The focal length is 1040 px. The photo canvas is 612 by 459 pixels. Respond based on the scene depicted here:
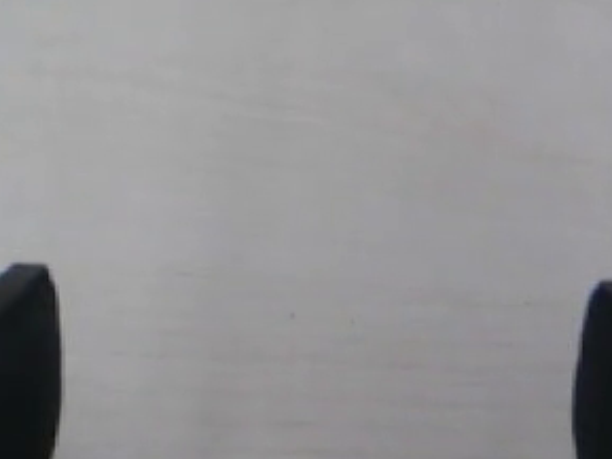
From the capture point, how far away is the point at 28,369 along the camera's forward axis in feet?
0.356

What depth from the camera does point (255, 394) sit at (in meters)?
0.271

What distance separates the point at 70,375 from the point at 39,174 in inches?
1.96

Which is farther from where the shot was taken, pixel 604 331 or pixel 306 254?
pixel 306 254

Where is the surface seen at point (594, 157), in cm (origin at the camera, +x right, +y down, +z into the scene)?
(8.2, -2.1, 30.1)

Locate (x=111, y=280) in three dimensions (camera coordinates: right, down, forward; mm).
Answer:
(-49, 12, 265)

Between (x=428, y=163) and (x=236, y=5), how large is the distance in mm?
69

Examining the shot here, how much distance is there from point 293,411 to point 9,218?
8.6 centimetres

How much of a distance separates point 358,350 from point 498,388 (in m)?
0.040

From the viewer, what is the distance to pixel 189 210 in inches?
10.65

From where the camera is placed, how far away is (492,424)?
0.286m

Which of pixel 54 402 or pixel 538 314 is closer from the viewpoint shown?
pixel 54 402

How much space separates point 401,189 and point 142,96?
7.4cm

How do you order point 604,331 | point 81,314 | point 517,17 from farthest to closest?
1. point 517,17
2. point 81,314
3. point 604,331

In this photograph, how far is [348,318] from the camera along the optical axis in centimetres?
27.9

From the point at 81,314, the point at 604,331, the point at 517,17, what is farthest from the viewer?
the point at 517,17

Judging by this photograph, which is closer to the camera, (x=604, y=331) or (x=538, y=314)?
(x=604, y=331)

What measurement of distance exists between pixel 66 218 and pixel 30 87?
0.035 meters

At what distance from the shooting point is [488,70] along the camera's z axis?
295mm

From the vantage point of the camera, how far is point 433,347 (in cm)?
28.4

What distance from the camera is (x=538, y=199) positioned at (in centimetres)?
29.5

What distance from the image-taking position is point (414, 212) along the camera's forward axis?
0.286 meters

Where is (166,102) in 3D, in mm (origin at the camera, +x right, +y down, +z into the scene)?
(-37, -33, 271)
